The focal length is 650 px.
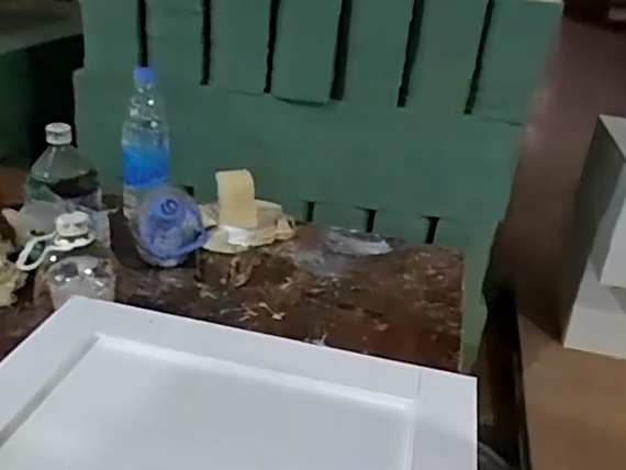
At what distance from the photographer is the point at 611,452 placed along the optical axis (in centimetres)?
127.5

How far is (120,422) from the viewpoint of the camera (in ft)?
1.537

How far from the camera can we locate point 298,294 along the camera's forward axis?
775mm

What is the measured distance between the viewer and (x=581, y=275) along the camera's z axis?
5.728 feet

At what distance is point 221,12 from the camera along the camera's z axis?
126.5 centimetres

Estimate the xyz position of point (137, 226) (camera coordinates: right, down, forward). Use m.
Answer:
(-0.208, -0.010, 0.776)

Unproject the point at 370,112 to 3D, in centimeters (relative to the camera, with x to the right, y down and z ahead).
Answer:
(11.5, -24.4, 130.2)

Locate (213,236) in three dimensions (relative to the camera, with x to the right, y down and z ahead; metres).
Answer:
(-0.116, 0.002, 0.767)

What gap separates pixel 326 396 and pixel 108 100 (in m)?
1.013

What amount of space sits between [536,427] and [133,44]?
3.571 feet

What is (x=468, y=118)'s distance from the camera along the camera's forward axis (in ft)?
4.216

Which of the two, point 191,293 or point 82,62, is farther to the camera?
point 82,62

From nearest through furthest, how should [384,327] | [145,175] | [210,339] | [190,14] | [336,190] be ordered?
1. [210,339]
2. [384,327]
3. [145,175]
4. [190,14]
5. [336,190]

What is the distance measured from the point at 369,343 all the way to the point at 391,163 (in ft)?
2.332

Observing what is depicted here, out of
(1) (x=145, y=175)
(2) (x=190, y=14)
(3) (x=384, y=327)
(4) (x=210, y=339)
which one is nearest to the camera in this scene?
(4) (x=210, y=339)

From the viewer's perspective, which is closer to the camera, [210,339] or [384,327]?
[210,339]

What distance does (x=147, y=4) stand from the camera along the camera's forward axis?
4.218 feet

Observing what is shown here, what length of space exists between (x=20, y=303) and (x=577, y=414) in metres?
1.079

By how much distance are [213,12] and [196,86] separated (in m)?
0.146

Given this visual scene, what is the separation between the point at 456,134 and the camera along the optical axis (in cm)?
131.4

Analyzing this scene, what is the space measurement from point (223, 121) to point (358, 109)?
274mm

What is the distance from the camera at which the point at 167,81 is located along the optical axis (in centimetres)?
131.9

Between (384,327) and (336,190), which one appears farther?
(336,190)
